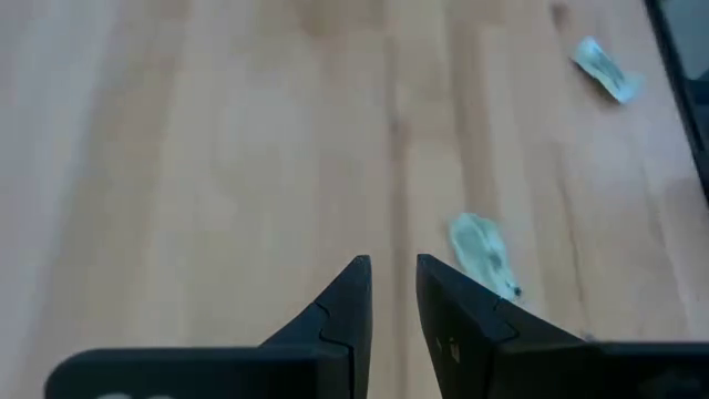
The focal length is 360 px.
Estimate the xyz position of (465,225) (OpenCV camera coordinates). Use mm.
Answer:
(71, 15, 236)

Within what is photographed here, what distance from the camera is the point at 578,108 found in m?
0.28

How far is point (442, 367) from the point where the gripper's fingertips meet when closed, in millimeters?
35

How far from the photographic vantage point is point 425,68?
0.899 feet

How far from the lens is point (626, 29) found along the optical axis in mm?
323

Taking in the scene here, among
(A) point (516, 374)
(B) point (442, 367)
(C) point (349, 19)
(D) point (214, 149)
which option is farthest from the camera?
(C) point (349, 19)

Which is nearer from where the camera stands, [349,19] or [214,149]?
[214,149]

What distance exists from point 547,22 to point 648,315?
24.5 cm

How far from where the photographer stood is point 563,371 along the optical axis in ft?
0.13

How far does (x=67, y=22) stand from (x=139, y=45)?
50 mm

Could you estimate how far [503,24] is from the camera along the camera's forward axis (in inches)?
11.87

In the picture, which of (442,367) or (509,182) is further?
(509,182)

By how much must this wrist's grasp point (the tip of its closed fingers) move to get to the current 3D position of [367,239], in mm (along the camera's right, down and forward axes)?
(-4, 4, 114)

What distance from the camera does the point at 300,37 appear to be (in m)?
0.27

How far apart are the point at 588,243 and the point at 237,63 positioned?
274 millimetres

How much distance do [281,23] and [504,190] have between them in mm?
203

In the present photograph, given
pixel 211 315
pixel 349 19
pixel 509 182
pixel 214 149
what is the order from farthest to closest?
pixel 349 19 → pixel 509 182 → pixel 214 149 → pixel 211 315

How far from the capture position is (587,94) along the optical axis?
28.9cm

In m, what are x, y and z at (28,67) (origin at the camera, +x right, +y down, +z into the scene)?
(-0.211, -0.087, 0.228)

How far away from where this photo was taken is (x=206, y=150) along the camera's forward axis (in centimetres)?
22.8

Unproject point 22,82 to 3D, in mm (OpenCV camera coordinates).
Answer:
(-211, -76, 224)

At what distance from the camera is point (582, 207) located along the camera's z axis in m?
0.25

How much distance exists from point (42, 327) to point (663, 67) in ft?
1.60

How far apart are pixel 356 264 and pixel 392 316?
0.412ft

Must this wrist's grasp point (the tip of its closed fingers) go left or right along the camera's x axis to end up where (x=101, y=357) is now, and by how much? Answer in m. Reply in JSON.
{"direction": "left", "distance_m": 0.035}

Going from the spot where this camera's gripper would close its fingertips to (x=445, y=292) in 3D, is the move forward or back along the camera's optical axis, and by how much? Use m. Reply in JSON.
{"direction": "back", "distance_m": 0.032}

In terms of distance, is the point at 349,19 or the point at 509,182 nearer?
the point at 509,182
